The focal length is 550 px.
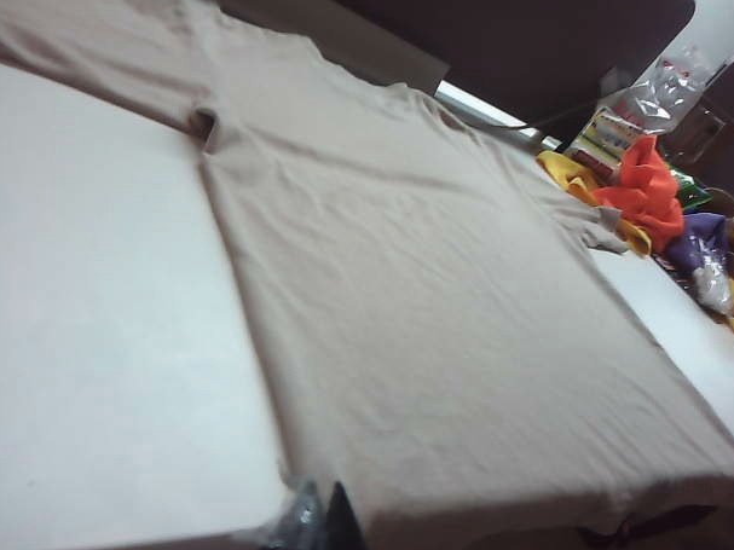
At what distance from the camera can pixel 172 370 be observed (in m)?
0.252

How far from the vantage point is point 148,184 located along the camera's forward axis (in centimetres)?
33.7

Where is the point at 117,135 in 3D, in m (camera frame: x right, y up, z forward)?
(-0.159, 0.089, 0.355)

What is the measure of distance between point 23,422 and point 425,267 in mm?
309

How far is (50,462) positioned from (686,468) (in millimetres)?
456

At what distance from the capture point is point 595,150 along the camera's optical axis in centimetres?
96.7

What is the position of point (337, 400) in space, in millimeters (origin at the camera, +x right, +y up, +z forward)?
(-15, -66, 288)

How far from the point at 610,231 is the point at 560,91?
29.2cm

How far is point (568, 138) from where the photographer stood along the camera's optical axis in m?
1.061

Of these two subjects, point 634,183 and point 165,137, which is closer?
point 165,137

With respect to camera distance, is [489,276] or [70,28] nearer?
[70,28]

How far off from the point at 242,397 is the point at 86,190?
14.7 cm

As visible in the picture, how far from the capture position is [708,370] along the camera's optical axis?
25.68 inches

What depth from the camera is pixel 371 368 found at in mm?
322

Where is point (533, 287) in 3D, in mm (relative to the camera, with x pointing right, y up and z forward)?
(167, -12, 547)

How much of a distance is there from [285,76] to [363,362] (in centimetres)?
38.2

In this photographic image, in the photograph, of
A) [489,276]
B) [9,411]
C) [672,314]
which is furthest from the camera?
[672,314]

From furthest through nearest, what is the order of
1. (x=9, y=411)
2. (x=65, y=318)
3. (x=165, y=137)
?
(x=165, y=137) → (x=65, y=318) → (x=9, y=411)

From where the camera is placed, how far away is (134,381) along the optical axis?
238mm

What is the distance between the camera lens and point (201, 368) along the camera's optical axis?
26.1cm

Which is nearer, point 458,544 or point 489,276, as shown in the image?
point 458,544

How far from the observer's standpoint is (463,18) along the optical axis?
826mm

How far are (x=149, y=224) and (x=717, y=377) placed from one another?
659 millimetres
